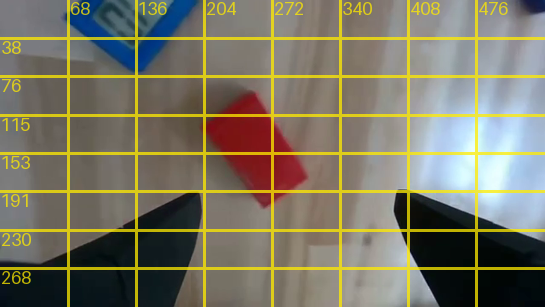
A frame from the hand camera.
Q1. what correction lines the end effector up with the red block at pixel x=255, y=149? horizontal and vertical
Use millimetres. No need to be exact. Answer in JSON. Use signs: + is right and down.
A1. {"right_mm": -24, "down_mm": -3}

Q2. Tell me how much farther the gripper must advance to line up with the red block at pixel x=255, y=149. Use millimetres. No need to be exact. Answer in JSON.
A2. {"estimate_mm": 48}

